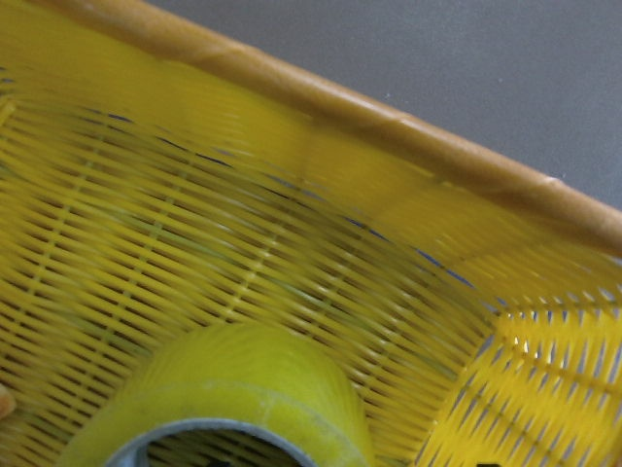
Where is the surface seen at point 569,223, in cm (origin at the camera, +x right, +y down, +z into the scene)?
(7.0, -0.2, 12.2)

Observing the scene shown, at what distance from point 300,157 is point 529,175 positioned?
0.070 m

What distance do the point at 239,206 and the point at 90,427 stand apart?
89 millimetres

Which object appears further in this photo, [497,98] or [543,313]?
[497,98]

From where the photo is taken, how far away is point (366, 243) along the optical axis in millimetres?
177

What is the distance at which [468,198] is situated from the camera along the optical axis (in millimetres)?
129

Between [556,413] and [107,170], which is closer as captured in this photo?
[556,413]

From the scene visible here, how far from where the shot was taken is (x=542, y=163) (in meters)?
0.185

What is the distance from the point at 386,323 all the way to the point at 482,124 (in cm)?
9.0

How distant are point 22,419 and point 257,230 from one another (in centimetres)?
12.7

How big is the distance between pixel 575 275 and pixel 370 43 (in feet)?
0.379

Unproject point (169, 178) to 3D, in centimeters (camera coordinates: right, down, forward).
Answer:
(-5.6, -2.1, 17.7)

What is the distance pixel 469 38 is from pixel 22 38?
0.161 meters

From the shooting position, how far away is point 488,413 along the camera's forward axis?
16.8 centimetres

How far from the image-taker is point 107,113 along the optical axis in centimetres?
17.2

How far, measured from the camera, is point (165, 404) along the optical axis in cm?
13.1

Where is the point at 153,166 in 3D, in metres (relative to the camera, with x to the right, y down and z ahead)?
(-0.063, -0.026, 0.178)

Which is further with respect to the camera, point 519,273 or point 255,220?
point 255,220

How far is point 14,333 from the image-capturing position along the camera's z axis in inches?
7.23

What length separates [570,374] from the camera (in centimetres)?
15.0

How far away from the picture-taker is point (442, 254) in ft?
0.557
